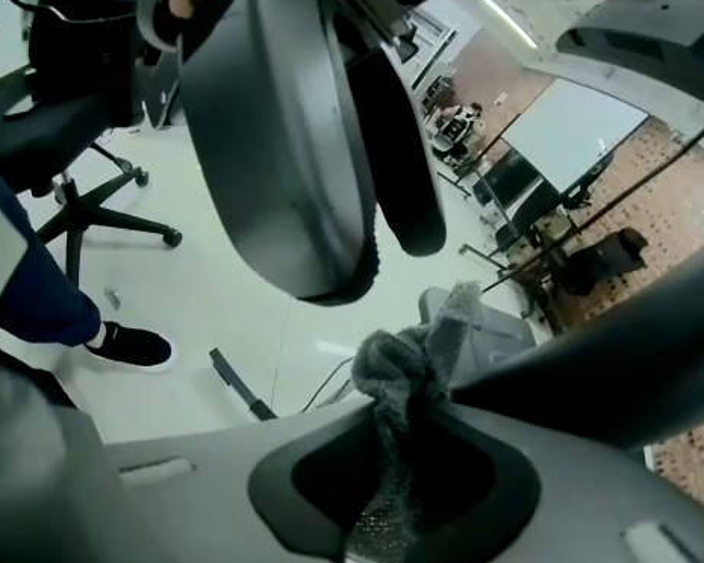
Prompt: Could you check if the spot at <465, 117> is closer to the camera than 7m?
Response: yes

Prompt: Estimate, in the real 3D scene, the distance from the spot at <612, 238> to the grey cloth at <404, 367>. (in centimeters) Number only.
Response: 270.7

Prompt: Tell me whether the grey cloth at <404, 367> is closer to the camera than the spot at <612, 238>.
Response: yes

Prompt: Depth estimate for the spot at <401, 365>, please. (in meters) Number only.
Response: 0.083

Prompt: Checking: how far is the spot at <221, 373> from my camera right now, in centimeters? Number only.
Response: 56.5

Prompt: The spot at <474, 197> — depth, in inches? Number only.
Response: 101.2

